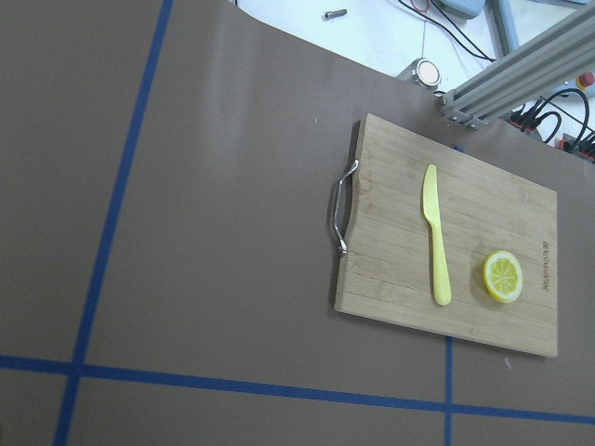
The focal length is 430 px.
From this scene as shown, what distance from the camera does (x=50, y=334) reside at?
1.205 feet

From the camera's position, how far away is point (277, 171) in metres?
0.48

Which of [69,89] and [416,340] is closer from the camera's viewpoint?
[69,89]

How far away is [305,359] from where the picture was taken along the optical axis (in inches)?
17.73

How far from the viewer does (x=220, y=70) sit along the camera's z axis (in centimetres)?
47.6

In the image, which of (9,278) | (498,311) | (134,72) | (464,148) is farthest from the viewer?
(464,148)

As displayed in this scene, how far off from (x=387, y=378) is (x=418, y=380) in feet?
0.14

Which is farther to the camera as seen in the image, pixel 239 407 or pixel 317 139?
pixel 317 139

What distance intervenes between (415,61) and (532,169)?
0.24 meters

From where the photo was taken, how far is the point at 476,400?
1.720 feet

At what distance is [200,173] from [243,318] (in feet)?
0.51

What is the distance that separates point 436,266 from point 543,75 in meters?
0.25

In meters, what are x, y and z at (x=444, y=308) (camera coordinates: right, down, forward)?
(0.174, 0.099, 0.514)

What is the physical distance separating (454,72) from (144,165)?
0.59m

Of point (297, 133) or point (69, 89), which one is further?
point (297, 133)

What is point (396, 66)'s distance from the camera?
719 mm

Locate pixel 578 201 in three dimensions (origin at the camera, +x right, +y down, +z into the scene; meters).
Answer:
(0.437, -0.038, 0.671)

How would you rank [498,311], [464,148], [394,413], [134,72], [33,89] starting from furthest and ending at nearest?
[464,148] → [498,311] → [394,413] → [134,72] → [33,89]

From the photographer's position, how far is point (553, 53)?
453 millimetres

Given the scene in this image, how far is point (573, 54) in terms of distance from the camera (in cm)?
44.6

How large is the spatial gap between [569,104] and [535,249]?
0.43 metres

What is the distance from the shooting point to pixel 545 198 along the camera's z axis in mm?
625

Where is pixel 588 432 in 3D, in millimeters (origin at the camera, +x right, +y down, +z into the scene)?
(395, 283, 585)
